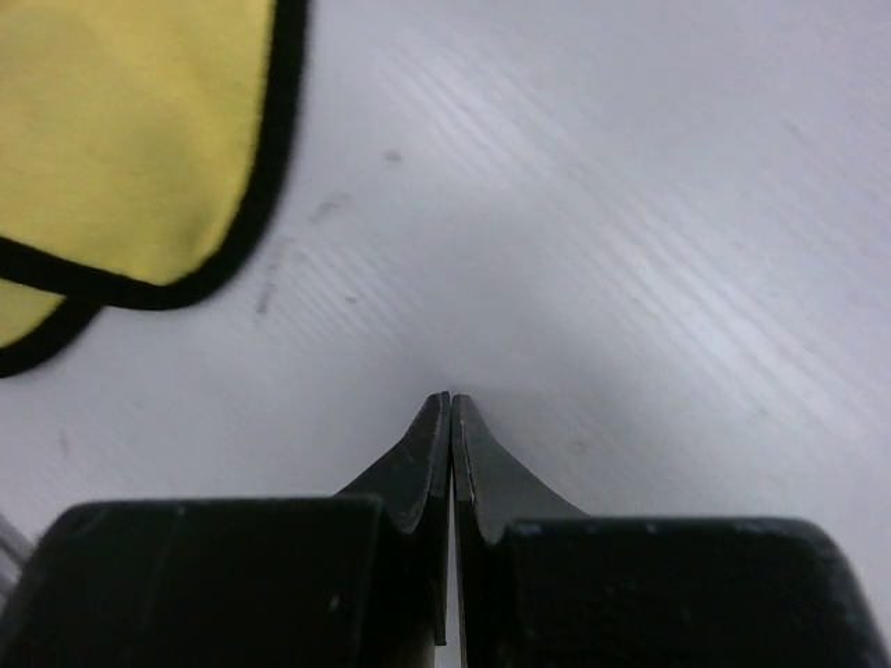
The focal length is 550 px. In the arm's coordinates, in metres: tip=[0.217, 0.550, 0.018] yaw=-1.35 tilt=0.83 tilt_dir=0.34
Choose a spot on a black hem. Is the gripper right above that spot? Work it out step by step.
Black hem: at (25, 265)
Going straight down, the gripper lands at: (451, 408)
Gap right in the picture ≈ -0.105 m
Gap up in the picture ≈ 0.038 m
Picture right, in the arm's axes = (cos(yaw), sin(yaw)) = (cos(-1.35), sin(-1.35)) = (0.219, -0.976)
Picture up, in the arm's axes = (-sin(yaw), cos(yaw)) = (0.976, 0.219)
Move = gap right × picture right + gap up × picture up = -0.105 × (0.219, -0.976) + 0.038 × (0.976, 0.219) = (0.014, 0.111) m
Target = tip + move = (0.217, 0.550) + (0.014, 0.111) = (0.231, 0.661) m
Length of the move = √(0.014² + 0.111²) = 0.112 m
Lined up (within 0.02 m)? 0.112 ≥ 0.02, so no
